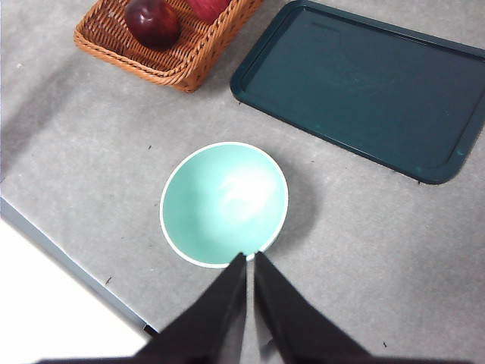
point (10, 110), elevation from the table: 0.0 centimetres.
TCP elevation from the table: 21.1 centimetres.
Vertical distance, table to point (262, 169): 3.3 centimetres.
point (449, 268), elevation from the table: 0.0 centimetres.
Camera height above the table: 33.3 centimetres.
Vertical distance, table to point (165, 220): 5.3 centimetres.
